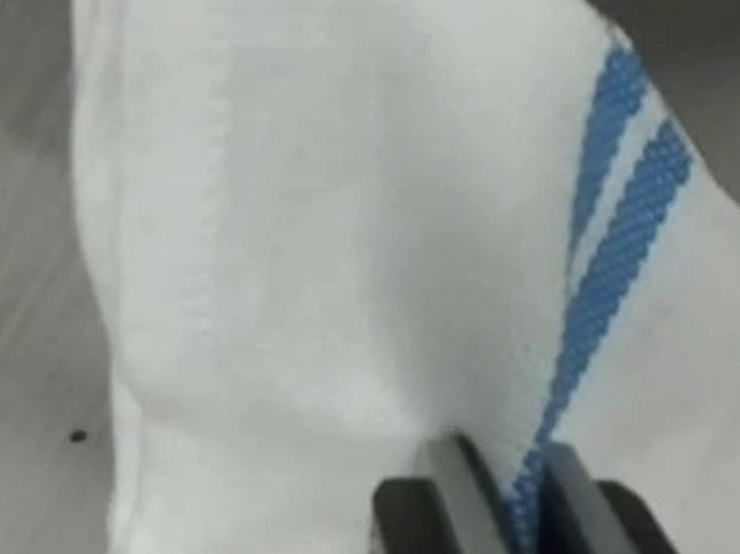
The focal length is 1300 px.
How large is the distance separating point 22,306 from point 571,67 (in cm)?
17.6

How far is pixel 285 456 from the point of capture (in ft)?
0.55

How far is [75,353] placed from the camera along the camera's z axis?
302 mm

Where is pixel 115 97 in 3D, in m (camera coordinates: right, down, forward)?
(-0.031, -0.022, 0.158)

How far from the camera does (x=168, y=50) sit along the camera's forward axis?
6.13 inches

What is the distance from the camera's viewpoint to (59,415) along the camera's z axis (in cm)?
30.6

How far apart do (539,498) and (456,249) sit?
3.2 cm

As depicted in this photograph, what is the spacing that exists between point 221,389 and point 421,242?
0.105ft

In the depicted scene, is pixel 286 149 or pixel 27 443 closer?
pixel 286 149

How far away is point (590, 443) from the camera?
171mm

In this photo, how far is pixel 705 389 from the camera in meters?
0.18

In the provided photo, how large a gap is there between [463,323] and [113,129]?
0.05 m

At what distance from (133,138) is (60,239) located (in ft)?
0.46

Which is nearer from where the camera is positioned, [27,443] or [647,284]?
[647,284]

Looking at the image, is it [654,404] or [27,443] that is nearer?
[654,404]

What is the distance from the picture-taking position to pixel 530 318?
0.16m

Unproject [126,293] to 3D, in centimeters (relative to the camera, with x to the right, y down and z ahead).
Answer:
(-3.1, 0.2, 16.3)

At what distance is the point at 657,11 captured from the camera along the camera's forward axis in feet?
1.03

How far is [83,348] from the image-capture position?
30.2cm

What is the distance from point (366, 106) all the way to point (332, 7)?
0.01 meters

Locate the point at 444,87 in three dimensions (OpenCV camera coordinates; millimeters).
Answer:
(8, -22, 155)
